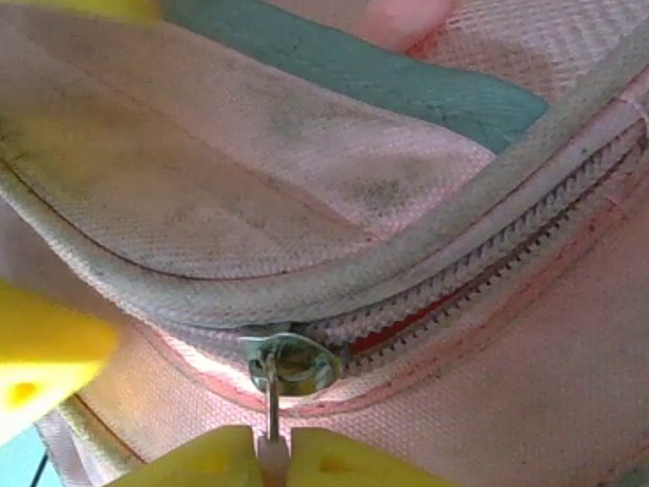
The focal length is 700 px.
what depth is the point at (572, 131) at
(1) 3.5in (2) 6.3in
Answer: 1
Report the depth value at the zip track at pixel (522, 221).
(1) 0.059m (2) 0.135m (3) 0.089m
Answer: 3
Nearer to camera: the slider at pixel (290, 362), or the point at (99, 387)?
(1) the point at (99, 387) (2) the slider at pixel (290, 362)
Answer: 2
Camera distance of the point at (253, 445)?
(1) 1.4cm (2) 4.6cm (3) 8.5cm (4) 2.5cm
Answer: 3
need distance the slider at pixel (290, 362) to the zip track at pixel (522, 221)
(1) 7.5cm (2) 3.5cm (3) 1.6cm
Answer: 2
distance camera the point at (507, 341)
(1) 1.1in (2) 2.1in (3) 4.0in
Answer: 3
